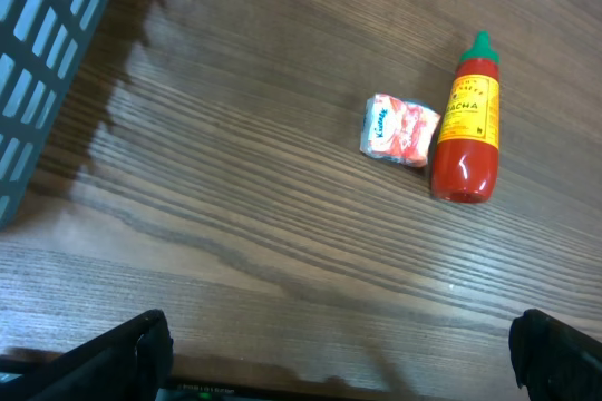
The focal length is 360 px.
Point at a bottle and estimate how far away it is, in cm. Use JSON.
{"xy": [465, 165], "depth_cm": 33.4}
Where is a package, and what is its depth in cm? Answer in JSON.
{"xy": [401, 121], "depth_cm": 33.5}
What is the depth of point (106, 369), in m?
0.072
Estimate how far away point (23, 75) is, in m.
0.193
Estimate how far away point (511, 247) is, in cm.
41.2
